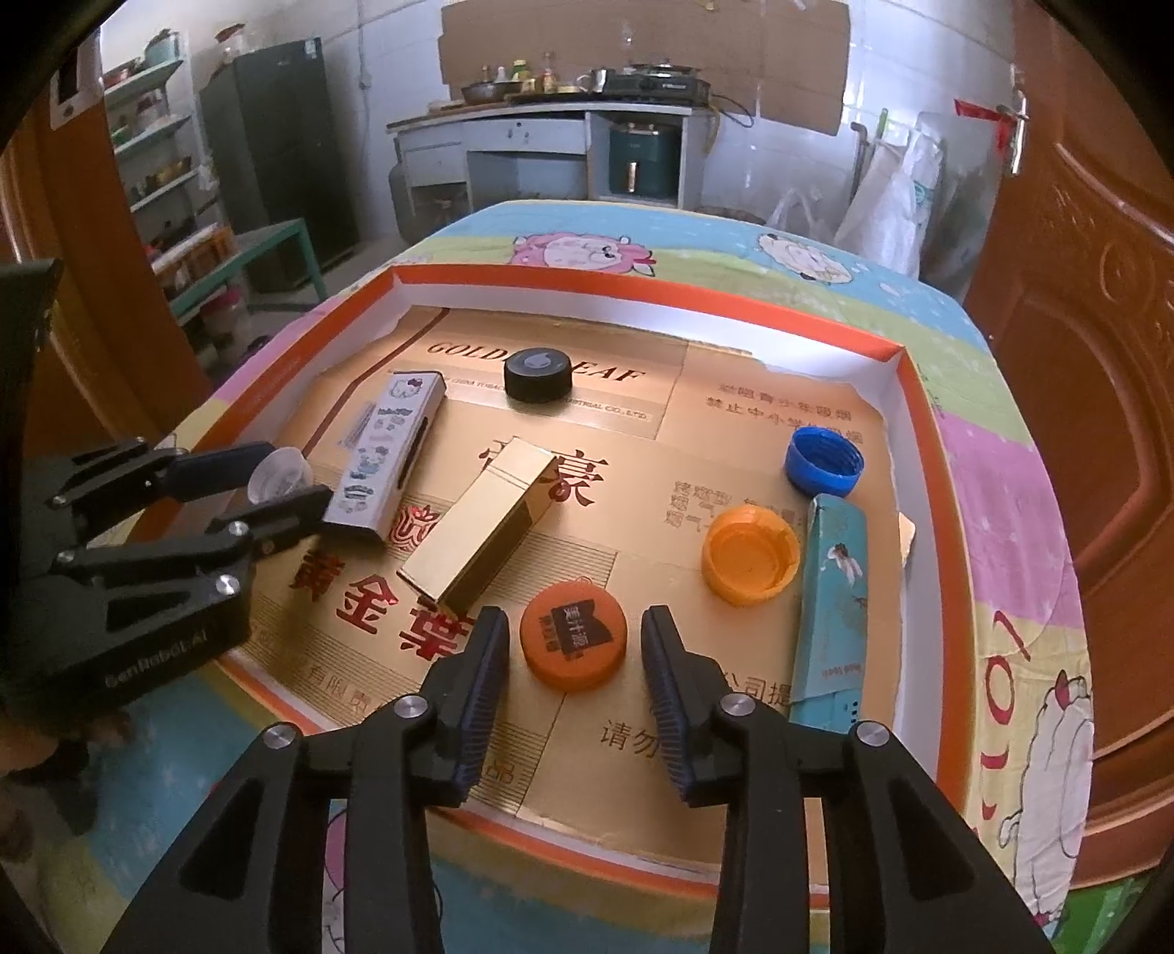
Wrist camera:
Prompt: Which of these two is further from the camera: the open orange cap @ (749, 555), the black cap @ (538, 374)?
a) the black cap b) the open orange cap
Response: a) the black cap

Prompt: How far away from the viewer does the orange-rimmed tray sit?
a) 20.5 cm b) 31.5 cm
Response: a) 20.5 cm

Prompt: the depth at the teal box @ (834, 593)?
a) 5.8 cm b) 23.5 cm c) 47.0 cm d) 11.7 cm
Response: d) 11.7 cm

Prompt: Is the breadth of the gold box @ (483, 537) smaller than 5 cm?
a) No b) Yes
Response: b) Yes

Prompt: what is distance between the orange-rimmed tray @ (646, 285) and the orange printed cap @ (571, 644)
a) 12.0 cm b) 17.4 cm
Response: b) 17.4 cm

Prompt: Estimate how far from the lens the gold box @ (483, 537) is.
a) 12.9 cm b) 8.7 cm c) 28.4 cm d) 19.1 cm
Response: a) 12.9 cm

